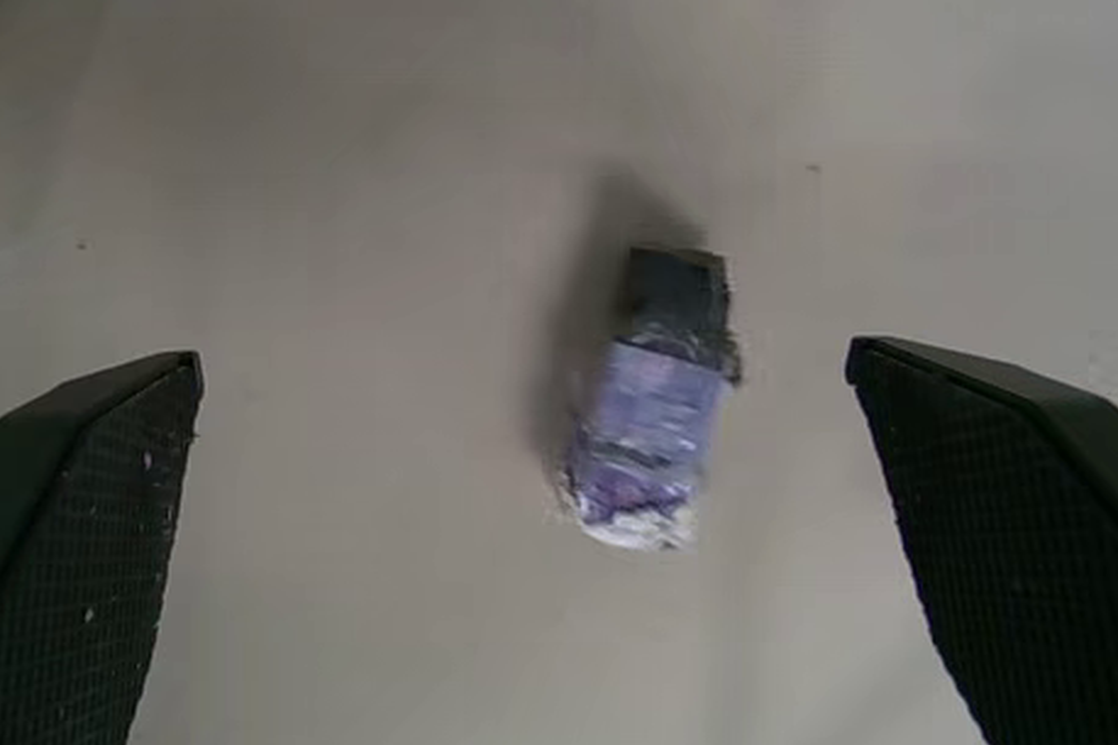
Input: real length of the small grey cylinder?
Output: 4.5cm
Input: How broad is the small grey cylinder?
Output: 1.8cm
Input: What depth would a depth sensor at the camera report for the small grey cylinder?
Output: 13.7cm
